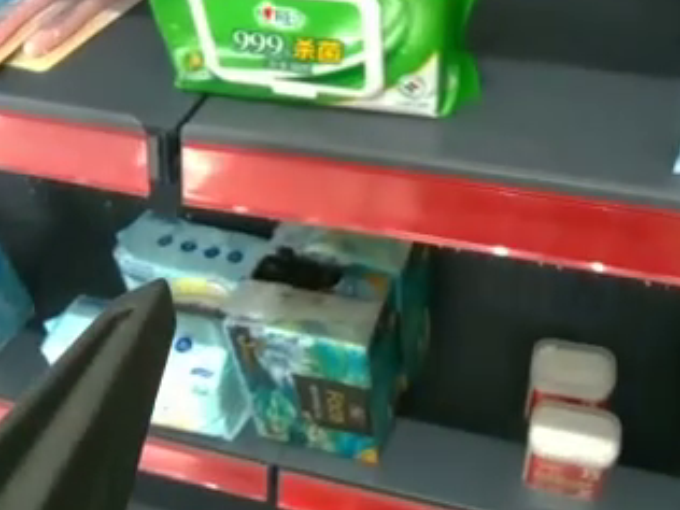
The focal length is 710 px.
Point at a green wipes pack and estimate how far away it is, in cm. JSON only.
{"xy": [317, 16], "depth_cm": 38.7}
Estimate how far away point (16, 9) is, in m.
0.505
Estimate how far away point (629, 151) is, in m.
0.405
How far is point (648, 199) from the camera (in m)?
0.376
